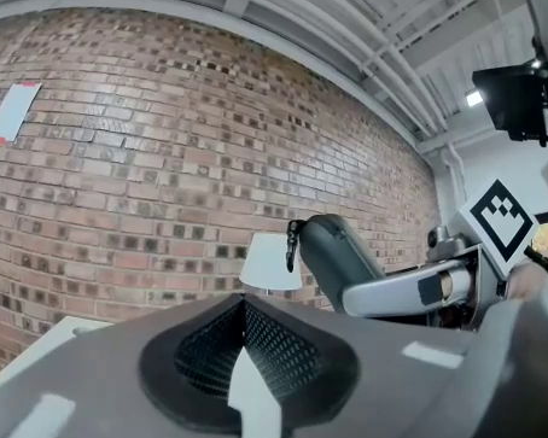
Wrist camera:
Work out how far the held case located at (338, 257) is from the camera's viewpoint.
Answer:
182 millimeters.
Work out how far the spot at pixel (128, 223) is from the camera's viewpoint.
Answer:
481 millimeters.
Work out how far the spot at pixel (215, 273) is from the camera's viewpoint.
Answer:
629 millimeters.
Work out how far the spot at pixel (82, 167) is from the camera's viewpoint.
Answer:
396 millimeters.
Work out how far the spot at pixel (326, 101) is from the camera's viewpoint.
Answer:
1152 millimeters.
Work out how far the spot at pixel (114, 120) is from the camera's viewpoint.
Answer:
458 millimeters.
